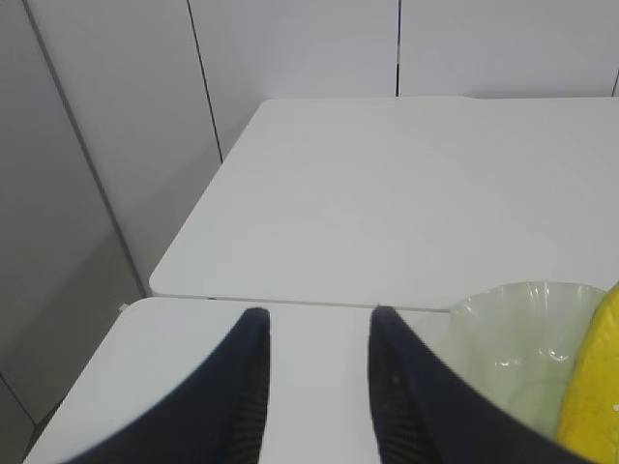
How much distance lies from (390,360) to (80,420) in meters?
0.40

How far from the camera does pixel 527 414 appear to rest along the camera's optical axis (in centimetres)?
37.5

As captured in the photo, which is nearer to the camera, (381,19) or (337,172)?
(337,172)

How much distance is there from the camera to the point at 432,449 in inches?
2.60

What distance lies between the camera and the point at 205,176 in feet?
3.68

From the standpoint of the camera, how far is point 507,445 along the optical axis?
0.07 m

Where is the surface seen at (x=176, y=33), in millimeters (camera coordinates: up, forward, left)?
(354, 928, 258)

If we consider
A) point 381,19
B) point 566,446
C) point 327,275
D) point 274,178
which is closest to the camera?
point 566,446

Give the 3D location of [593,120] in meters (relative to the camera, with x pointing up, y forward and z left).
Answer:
(0.159, 0.796, -0.470)

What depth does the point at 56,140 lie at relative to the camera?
1.04 meters

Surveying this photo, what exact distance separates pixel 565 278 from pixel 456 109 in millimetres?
462

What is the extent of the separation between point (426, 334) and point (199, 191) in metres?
0.81

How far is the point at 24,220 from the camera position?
990mm

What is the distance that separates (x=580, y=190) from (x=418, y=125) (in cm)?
29.4

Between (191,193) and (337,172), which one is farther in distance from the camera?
(191,193)

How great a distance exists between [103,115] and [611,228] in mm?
980

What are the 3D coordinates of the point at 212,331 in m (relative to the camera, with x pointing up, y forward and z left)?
(-0.114, 0.473, 0.097)

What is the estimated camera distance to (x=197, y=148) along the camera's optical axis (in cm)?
107.8

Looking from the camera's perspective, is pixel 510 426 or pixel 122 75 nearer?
pixel 510 426

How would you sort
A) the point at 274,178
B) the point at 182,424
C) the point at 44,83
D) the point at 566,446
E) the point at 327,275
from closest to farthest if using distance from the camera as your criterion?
the point at 182,424, the point at 566,446, the point at 327,275, the point at 274,178, the point at 44,83

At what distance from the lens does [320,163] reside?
74.7cm

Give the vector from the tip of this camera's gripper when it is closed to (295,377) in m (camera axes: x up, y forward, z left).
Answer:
(-0.107, 0.300, 0.015)

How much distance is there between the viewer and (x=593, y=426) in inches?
12.82

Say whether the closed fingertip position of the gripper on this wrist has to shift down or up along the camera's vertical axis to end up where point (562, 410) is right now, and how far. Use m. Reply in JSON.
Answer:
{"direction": "down", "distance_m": 0.107}

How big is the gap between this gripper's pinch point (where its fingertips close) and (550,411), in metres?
0.34

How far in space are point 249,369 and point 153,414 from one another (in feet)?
0.06

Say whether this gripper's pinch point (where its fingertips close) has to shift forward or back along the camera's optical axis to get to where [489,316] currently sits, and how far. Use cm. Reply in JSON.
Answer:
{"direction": "forward", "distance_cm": 28.9}
